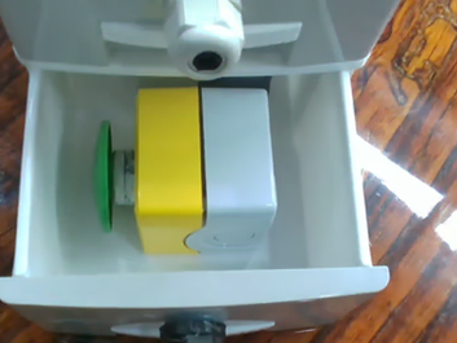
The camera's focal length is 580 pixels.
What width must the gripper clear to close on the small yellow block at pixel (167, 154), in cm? 3.0
